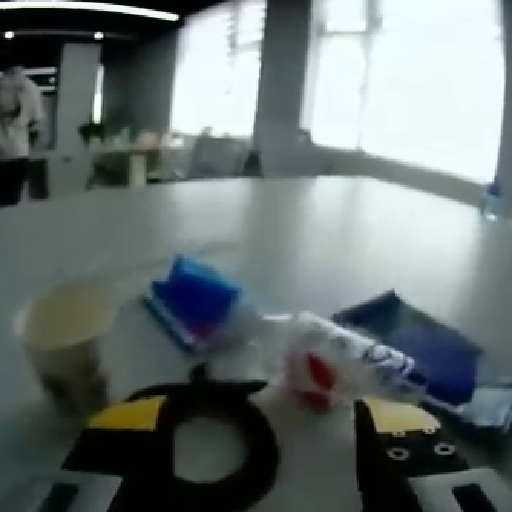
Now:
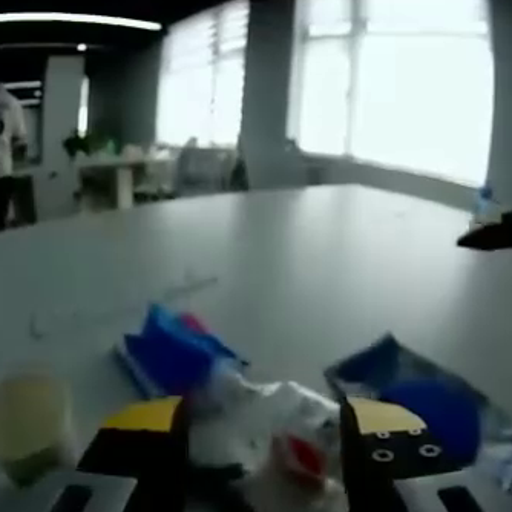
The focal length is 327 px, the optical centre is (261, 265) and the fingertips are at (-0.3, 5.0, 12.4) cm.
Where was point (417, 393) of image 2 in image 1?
[418, 343]
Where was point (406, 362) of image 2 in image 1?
[408, 315]
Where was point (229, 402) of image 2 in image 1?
[247, 335]
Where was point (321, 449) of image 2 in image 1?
[334, 363]
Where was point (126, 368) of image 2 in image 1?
[152, 310]
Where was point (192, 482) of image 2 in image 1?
[211, 400]
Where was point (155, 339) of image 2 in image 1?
[181, 284]
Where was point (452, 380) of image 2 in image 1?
[451, 335]
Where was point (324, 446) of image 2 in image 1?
[335, 360]
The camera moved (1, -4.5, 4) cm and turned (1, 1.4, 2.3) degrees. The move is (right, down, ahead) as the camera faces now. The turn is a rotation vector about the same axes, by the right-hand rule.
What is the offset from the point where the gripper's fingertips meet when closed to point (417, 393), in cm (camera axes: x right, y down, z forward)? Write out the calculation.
Same point in image 1: (418, 343)
Lens distortion: too large to triangulate
Depth by eye ≈ 26.9 cm
Right of the camera ≈ 14.9 cm
Down from the camera ≈ 12.2 cm
Offset = (right, down, depth) - fingertips = (14.9, 12.2, 26.9) - (-0.3, 5.0, 12.4) = (15.2, 7.2, 14.5) cm
Between the fingers? no
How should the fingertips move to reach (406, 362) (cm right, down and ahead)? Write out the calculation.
Same point in image 1: (408, 315)
Lens distortion: too large to triangulate
Depth by eye ≈ 31.2 cm
Right of the camera ≈ 15.5 cm
Down from the camera ≈ 10.3 cm
Offset = (right, down, depth) - fingertips = (15.5, 10.3, 31.2) - (-0.3, 5.0, 12.4) = (15.8, 5.3, 18.8) cm
Between the fingers? no
